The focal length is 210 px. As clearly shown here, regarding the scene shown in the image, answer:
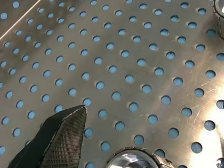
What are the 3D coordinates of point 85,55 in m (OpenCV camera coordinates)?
(-0.020, -0.022, 0.166)

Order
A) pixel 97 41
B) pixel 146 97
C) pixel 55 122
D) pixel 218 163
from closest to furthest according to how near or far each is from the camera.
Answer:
pixel 55 122
pixel 218 163
pixel 146 97
pixel 97 41

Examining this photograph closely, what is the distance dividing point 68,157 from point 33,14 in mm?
164

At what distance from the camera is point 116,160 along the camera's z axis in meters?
0.106

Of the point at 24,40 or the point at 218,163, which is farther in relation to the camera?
the point at 24,40

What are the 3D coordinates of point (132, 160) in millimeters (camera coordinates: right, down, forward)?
(10, 37, 102)

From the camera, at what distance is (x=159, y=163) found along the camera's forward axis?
9.9 cm

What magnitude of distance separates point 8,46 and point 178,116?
0.159 m

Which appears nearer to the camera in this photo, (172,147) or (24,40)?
(172,147)

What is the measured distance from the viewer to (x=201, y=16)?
0.487 ft

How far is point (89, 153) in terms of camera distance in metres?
0.132

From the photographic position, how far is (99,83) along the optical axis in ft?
0.500

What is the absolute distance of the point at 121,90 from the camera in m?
0.143

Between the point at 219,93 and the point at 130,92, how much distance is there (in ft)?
0.186

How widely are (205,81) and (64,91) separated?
0.098 metres

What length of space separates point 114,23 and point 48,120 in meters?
0.111

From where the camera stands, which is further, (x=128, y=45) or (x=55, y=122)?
(x=128, y=45)

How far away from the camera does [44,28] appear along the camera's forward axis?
7.56 inches

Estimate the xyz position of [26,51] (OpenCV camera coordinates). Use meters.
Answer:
(-0.072, -0.027, 0.186)

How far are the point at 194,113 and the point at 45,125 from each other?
8.4 cm

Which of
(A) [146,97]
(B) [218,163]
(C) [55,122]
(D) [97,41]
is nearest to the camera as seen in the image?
(C) [55,122]

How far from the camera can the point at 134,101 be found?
0.450 ft

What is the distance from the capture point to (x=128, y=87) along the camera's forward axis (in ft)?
0.469
